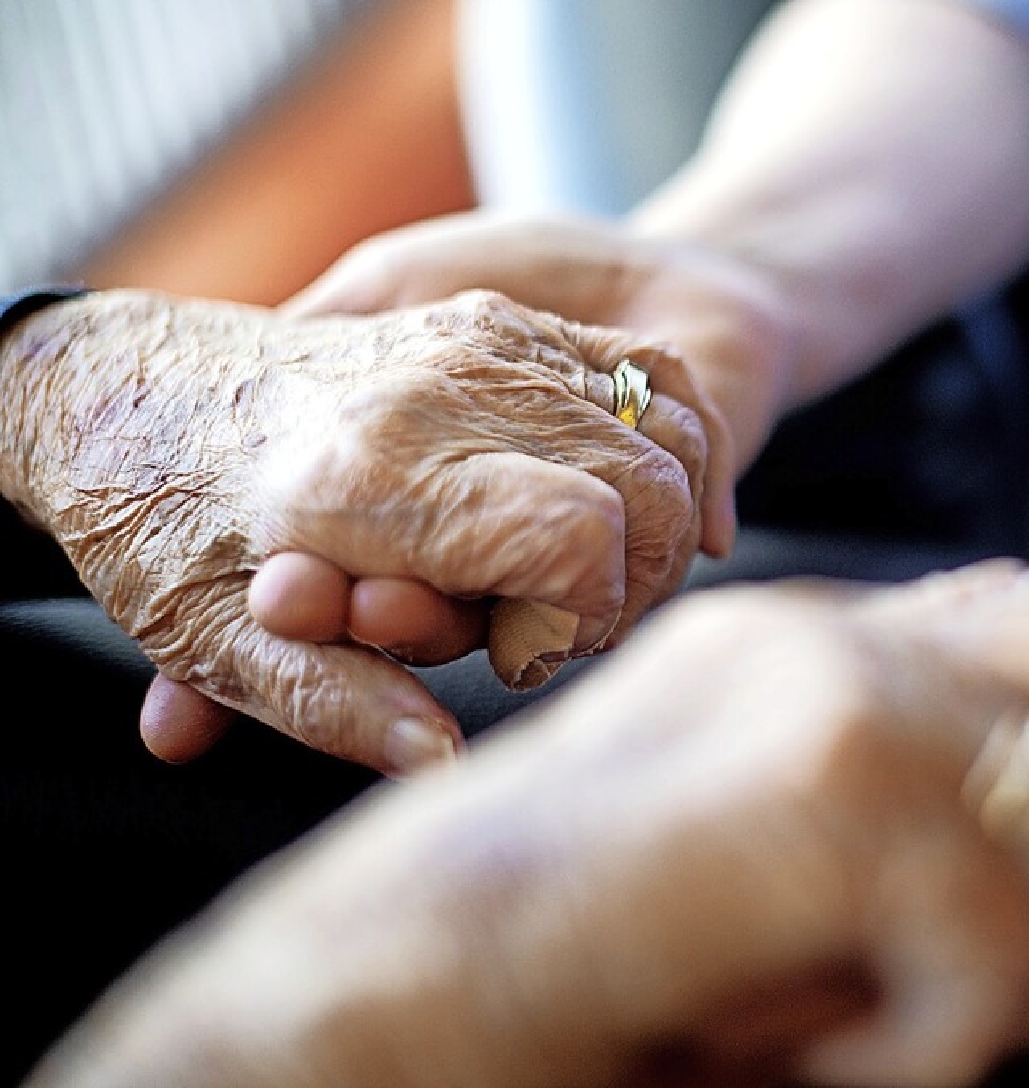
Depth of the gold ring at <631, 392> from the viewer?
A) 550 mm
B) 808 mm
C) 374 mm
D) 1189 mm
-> C)
